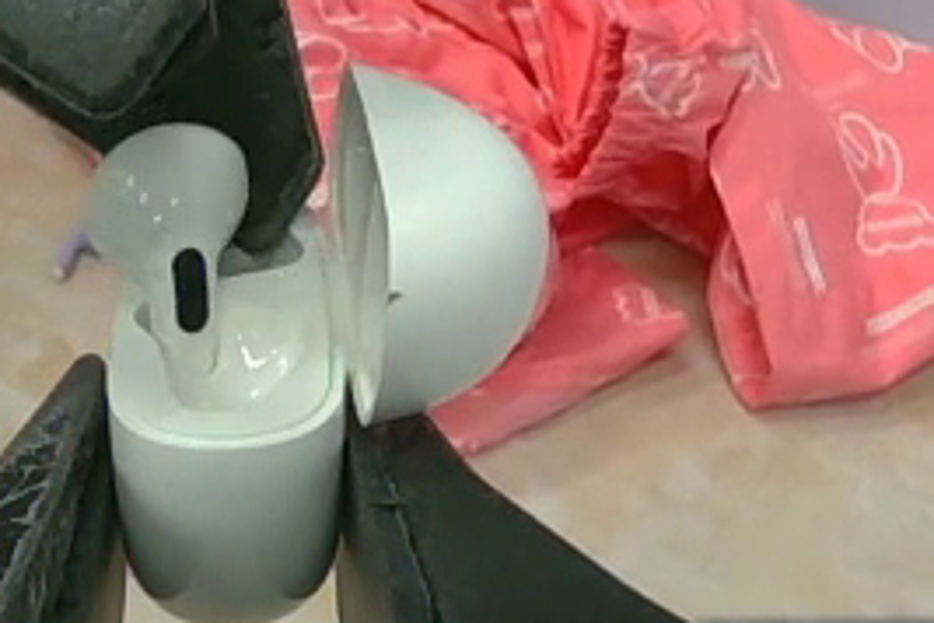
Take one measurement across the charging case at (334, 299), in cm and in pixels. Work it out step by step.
Actual size ~ 4.8 cm
Endpoints: (130, 552), (482, 117)
Apparent size = sqrt((482 - 130)**2 + (552 - 117)**2) = 560 px
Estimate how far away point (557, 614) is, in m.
0.081
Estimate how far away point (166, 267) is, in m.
0.118
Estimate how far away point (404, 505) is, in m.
0.102
